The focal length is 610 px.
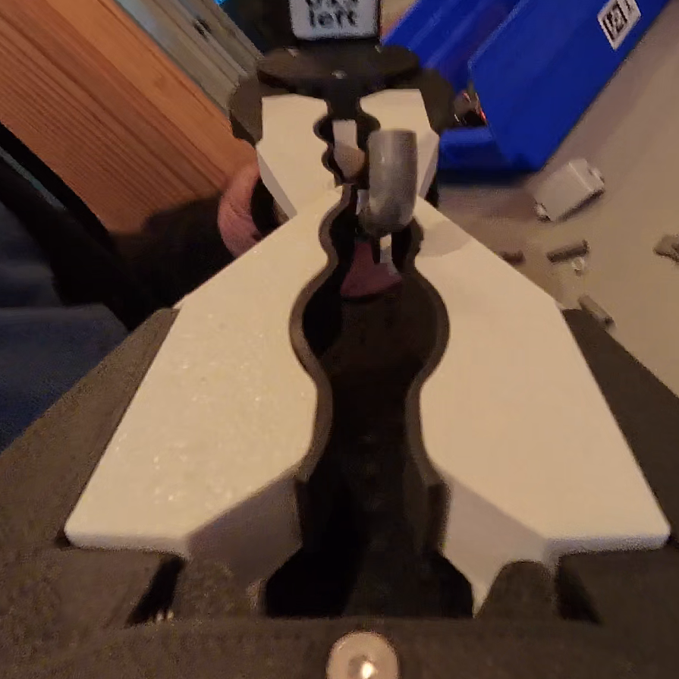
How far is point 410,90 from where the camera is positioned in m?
0.237

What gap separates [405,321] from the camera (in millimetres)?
396

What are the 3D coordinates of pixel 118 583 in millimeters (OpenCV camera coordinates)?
(-21, 23, 65)

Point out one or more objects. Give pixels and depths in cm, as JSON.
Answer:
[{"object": "thin grey bent tube", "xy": [386, 165], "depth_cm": 10.7}]

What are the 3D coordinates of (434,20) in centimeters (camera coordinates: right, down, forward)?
(9.5, -31.9, 56.0)

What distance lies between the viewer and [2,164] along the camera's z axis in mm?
338

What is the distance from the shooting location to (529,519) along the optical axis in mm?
68

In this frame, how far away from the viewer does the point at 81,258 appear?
1.196 ft

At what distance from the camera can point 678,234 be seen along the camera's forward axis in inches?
11.79

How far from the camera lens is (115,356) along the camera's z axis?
0.290 feet

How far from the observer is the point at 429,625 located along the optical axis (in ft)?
0.185
